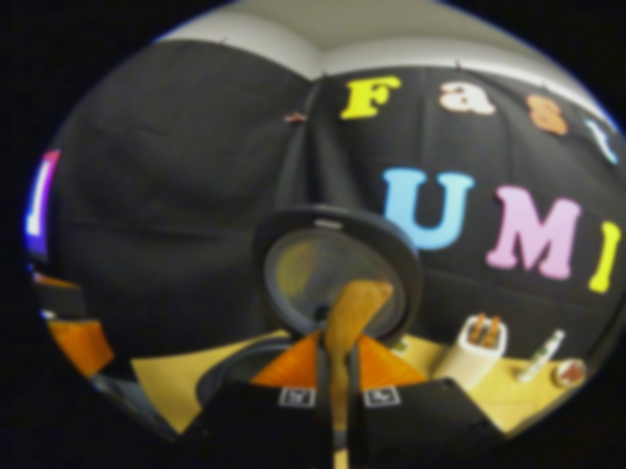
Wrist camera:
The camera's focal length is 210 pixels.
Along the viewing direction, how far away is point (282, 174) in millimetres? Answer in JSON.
{"answer_mm": 945}
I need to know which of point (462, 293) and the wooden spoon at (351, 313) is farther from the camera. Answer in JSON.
{"answer": "point (462, 293)"}
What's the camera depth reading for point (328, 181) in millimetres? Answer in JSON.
{"answer_mm": 829}
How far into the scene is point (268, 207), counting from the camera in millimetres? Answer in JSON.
{"answer_mm": 989}
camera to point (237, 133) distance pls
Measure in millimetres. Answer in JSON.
{"answer_mm": 844}
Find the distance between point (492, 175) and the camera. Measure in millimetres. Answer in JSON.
{"answer_mm": 496}
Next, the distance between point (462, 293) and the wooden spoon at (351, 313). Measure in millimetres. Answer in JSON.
{"answer_mm": 673}
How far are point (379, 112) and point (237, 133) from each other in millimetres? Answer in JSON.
{"answer_mm": 661}
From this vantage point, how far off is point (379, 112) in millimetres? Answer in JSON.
{"answer_mm": 750}
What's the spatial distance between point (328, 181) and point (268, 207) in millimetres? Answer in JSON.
{"answer_mm": 329}
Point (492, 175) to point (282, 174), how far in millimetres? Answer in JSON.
{"answer_mm": 887}
